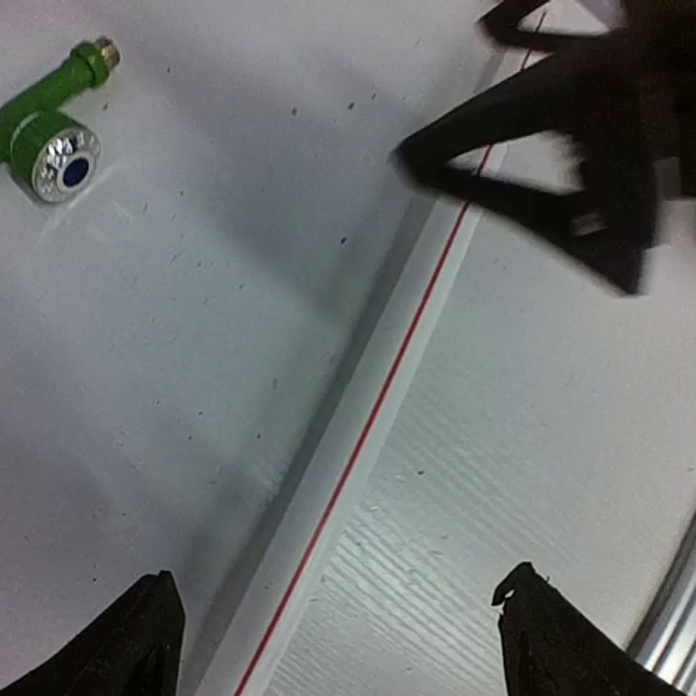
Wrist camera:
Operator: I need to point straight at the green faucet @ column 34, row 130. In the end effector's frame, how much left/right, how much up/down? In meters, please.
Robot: 0.154 to the left; 0.096 up
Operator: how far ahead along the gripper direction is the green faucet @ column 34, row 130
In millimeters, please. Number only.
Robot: 162
